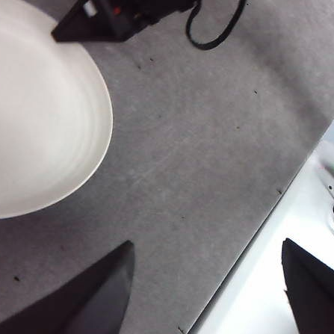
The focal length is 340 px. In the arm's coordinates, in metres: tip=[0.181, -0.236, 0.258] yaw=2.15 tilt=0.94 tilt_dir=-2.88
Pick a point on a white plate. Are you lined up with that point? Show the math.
White plate: pixel (25, 108)
Spot straight below the gripper: (107, 317)
Error right in the picture ~ -0.106 m
Error up in the picture ~ 0.169 m
Picture right, in the arm's axes = (cos(yaw), sin(yaw)) = (cos(2.15), sin(2.15)) = (-0.547, 0.837)
Picture up, in the arm's axes = (-sin(yaw), cos(yaw)) = (-0.837, -0.547)
Move = error right * picture right + error up * picture up = -0.106 * (-0.547, 0.837) + 0.169 * (-0.837, -0.547) = (-0.083, -0.181) m
Target = tip + move = (0.181, -0.236) + (-0.083, -0.181) = (0.098, -0.417) m
Distance to move = sqrt((-0.083)**2 + (-0.181)**2) = 0.199 m
Lined up (within 0.02 m)? 0.199 >= 0.02, so no
